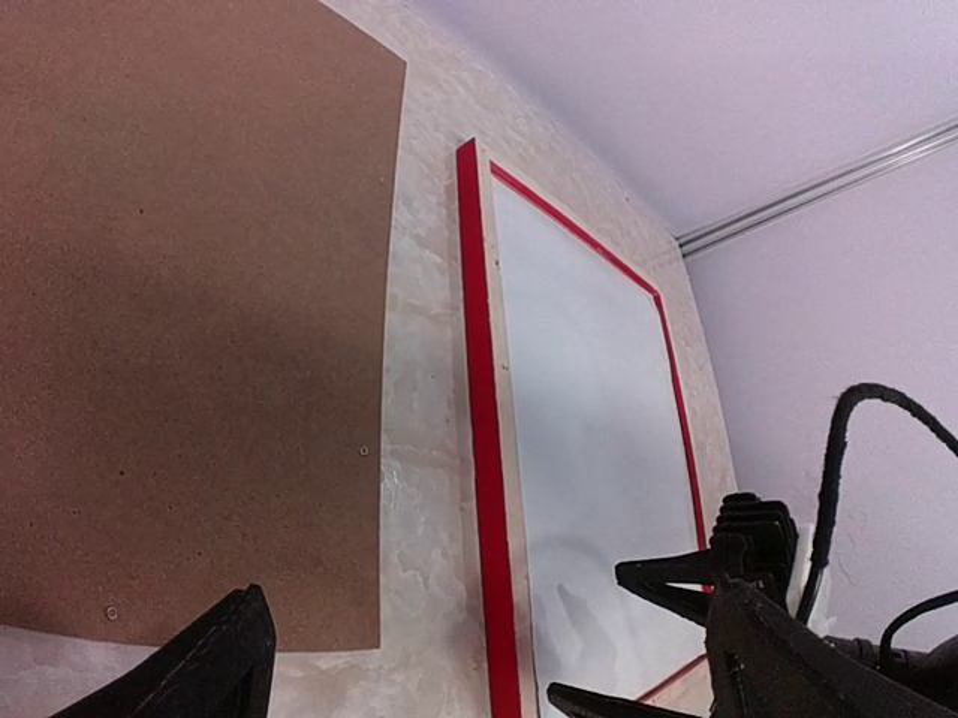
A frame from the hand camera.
Operator: The gripper should point straight at the brown backing board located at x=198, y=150. How far must it move in each in-plane direction?
Robot: Left: 13.5cm, up: 8.3cm.
Operator: With 30cm more along my pointing direction, would I still be short of the brown backing board? (Y/N)
Robot: N.
